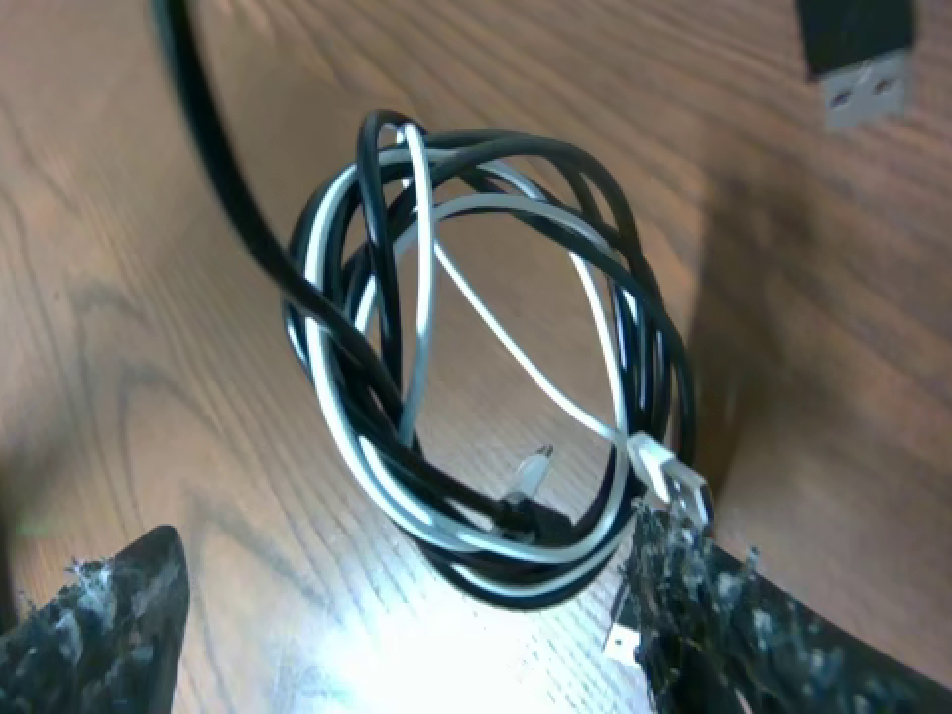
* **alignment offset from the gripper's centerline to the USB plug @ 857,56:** Right: 155 millimetres, then up: 73 millimetres.
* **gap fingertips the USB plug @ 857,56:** 238 millimetres.
